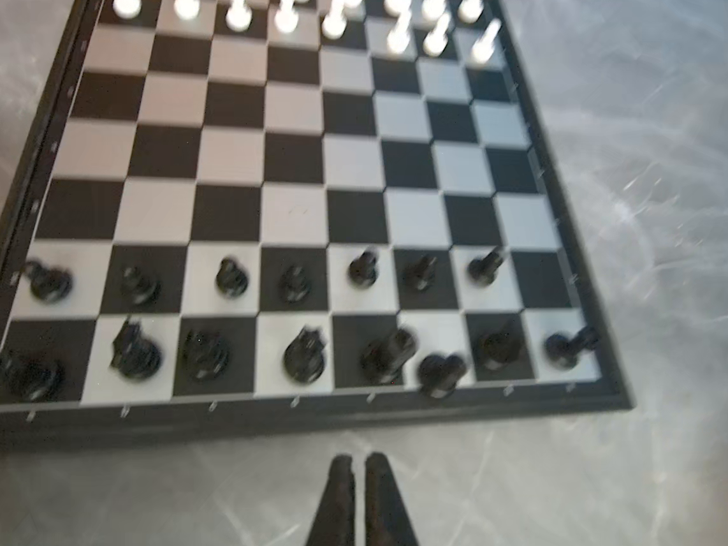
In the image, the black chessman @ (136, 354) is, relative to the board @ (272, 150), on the left.
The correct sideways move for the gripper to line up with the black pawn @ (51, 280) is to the left.
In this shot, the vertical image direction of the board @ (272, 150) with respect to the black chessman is up.
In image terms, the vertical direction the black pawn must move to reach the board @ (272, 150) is up.
